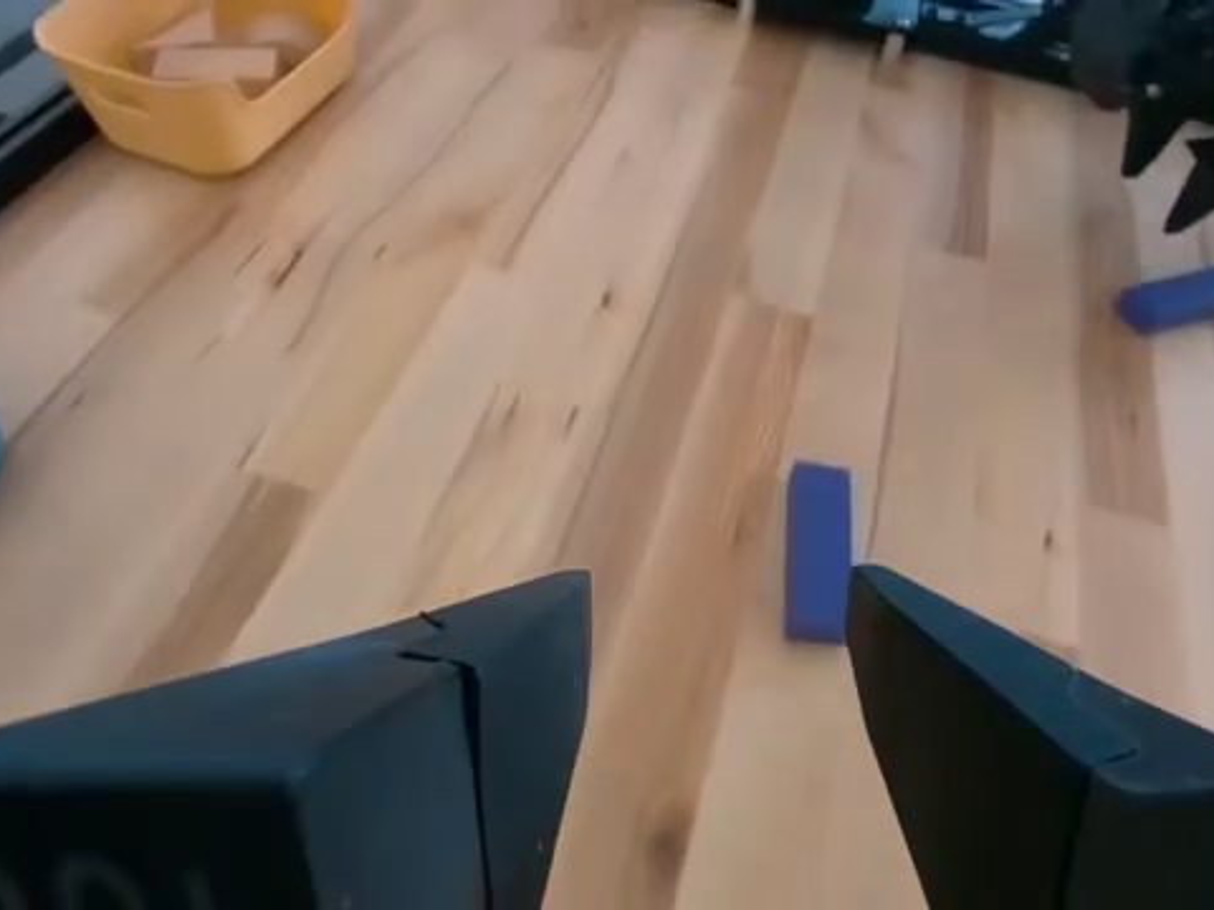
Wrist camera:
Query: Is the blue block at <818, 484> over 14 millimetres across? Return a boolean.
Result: true
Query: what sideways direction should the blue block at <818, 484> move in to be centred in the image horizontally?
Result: left
